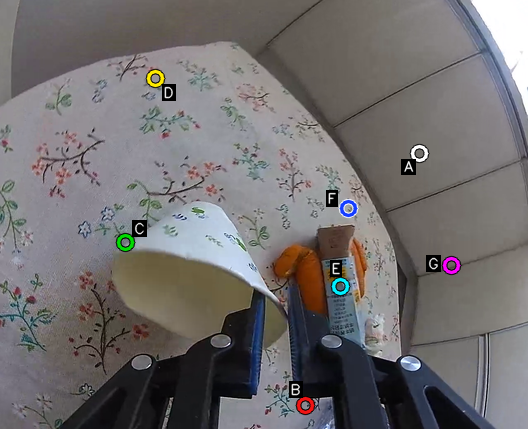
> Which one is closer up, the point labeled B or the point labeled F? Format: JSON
{"value": "point labeled B"}
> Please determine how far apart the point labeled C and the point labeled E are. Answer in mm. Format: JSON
{"value_mm": 171}
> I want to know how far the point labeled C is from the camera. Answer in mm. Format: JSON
{"value_mm": 145}
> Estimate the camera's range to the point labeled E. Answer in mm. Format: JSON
{"value_mm": 205}
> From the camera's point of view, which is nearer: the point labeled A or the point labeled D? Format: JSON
{"value": "point labeled D"}
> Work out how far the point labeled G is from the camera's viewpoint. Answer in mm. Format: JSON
{"value_mm": 915}
